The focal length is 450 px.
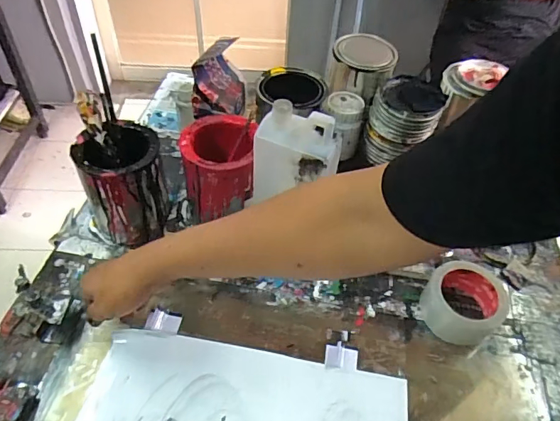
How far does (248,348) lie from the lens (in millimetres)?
561

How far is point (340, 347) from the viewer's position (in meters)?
0.575

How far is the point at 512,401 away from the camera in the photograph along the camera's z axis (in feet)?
1.780

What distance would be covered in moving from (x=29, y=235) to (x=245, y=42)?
55.74 inches

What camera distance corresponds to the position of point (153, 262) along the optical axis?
44.9 cm

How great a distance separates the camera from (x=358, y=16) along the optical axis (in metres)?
2.112

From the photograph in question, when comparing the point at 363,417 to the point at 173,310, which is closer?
the point at 363,417

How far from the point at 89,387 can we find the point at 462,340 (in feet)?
1.531

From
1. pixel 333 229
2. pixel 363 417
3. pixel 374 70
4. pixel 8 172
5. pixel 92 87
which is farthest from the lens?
pixel 92 87

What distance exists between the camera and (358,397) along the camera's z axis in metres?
0.535

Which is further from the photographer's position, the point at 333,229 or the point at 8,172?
the point at 8,172

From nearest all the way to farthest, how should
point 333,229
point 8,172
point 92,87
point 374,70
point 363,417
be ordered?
1. point 333,229
2. point 363,417
3. point 374,70
4. point 8,172
5. point 92,87

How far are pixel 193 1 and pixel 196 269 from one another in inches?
83.14

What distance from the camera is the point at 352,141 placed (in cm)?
76.8

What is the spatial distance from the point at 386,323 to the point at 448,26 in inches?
55.29

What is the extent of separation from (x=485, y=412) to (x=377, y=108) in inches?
17.80

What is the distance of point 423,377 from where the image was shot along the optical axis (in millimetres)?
556

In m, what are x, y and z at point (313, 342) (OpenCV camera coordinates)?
(0.044, 0.172, 0.584)

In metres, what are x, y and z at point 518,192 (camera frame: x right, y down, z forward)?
(0.402, -0.031, 0.751)

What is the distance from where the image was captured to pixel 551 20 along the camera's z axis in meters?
1.644

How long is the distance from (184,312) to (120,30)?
211.6cm

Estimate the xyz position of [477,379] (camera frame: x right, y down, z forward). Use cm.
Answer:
(24.7, 21.0, 55.4)

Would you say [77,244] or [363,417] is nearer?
[363,417]
